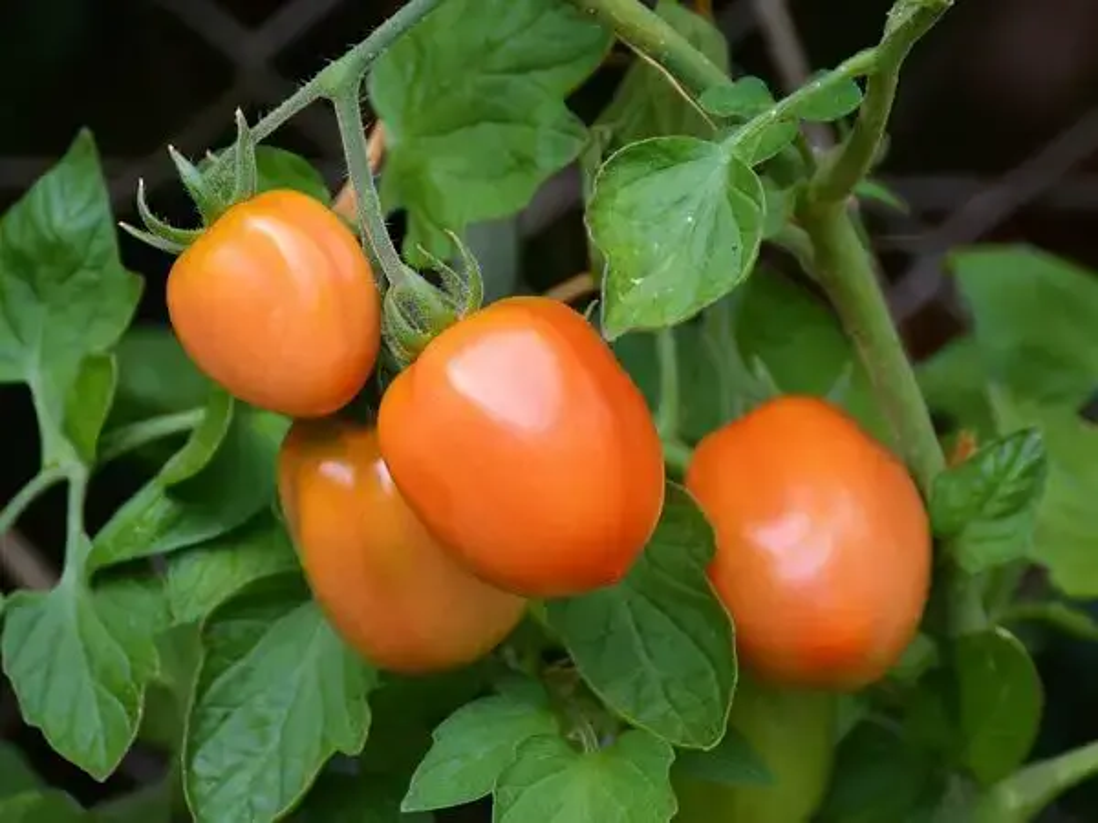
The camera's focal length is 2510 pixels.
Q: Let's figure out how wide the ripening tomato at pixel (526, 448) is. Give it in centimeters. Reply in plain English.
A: The width across the ripening tomato at pixel (526, 448) works out to 5.2 cm.
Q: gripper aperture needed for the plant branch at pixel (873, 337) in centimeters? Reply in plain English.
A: The estimated width of the plant branch at pixel (873, 337) is 0.9 cm.
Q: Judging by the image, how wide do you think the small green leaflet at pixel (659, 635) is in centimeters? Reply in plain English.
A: Width-wise, the small green leaflet at pixel (659, 635) comes in at 3.4 cm.
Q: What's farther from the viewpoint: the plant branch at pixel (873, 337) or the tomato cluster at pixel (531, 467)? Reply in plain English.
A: Of the plant branch at pixel (873, 337) and the tomato cluster at pixel (531, 467), the one sitting further away is the plant branch.
